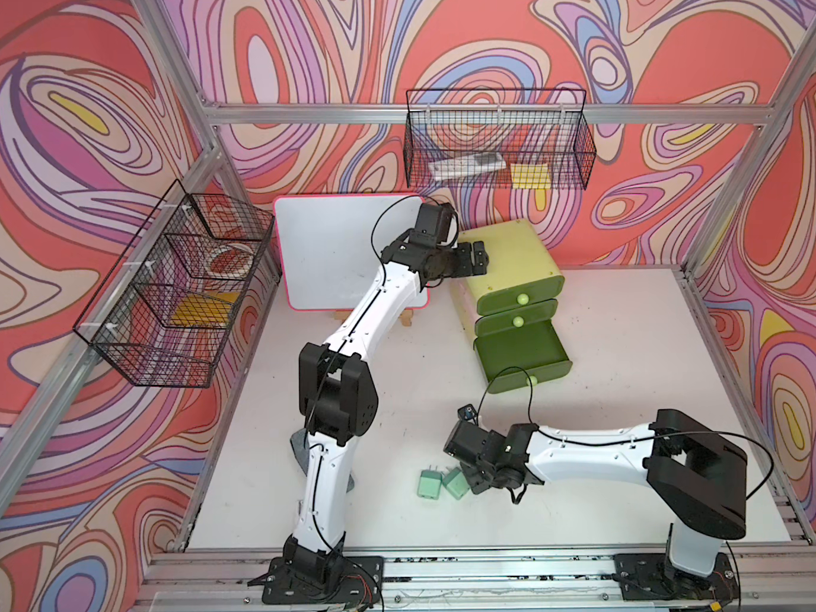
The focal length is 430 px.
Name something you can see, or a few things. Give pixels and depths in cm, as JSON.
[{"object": "green top drawer", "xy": [548, 287], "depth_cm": 92.2}, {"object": "yellow item in left basket", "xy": [196, 309], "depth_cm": 72.9}, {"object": "aluminium frame rail front", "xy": [210, 585], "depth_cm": 76.0}, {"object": "yellow block in back basket", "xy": [528, 172], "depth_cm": 92.2}, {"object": "grey box in back basket", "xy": [450, 166], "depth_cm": 90.6}]
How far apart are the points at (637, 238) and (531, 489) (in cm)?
73.7
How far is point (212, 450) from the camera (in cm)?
94.9
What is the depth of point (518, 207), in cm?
111.6
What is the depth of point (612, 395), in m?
1.001
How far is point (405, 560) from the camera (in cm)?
78.0
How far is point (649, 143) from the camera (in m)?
0.986
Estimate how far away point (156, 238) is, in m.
0.746
